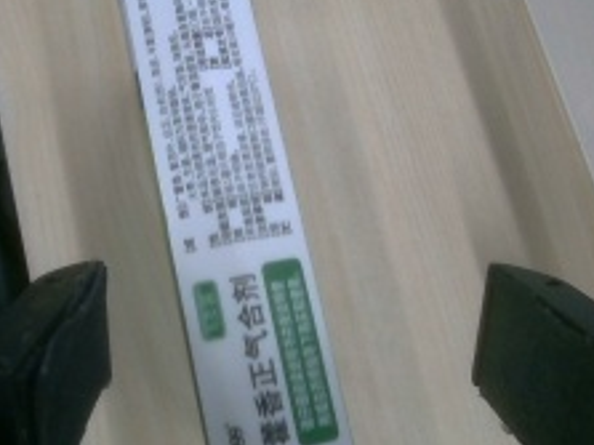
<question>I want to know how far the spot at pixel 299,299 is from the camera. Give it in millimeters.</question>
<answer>Somewhere near 116 millimeters.</answer>
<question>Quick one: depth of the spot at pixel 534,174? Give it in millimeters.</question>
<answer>233 millimeters, roughly.</answer>
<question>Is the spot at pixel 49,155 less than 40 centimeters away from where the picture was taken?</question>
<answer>Yep</answer>
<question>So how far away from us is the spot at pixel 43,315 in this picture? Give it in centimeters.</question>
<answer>That's 7.6 centimeters.</answer>
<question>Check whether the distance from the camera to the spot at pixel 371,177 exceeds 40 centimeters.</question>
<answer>Nope</answer>
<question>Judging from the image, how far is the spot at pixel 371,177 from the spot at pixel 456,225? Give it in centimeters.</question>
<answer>It's about 3.7 centimeters.</answer>
